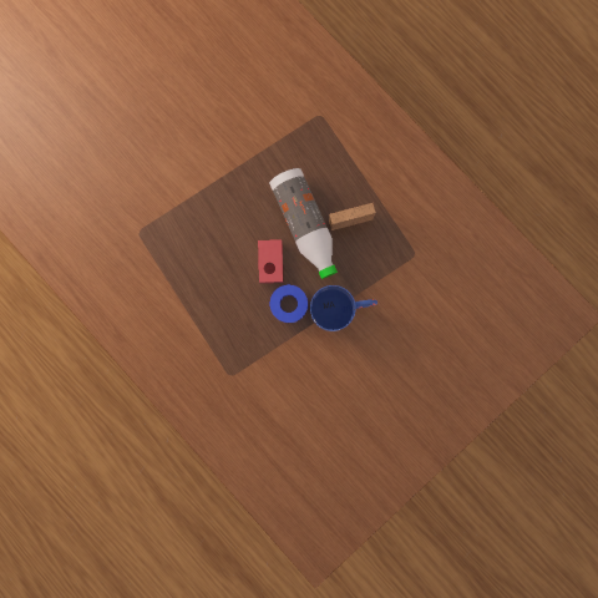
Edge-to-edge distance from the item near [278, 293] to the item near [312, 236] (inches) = 1.5
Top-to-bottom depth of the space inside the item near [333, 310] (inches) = 2.3
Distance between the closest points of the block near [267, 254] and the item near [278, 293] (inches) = 0.3
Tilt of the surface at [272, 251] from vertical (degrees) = 90
